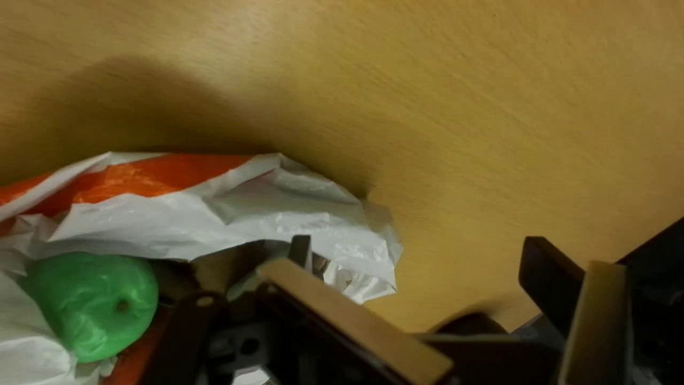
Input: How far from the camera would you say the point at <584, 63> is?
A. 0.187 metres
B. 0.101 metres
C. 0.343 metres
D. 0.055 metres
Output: C. 0.343 metres
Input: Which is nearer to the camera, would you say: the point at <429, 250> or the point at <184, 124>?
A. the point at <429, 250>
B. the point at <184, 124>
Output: B. the point at <184, 124>
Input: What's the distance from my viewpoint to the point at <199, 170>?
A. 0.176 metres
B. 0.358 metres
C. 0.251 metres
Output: C. 0.251 metres
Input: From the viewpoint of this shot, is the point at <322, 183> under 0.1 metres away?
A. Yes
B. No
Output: B. No
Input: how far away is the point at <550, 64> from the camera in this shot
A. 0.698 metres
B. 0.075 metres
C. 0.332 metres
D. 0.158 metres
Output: C. 0.332 metres
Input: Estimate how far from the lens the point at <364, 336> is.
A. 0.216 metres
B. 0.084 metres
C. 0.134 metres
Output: B. 0.084 metres
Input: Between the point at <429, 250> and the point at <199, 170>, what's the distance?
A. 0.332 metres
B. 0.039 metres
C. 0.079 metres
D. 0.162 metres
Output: A. 0.332 metres
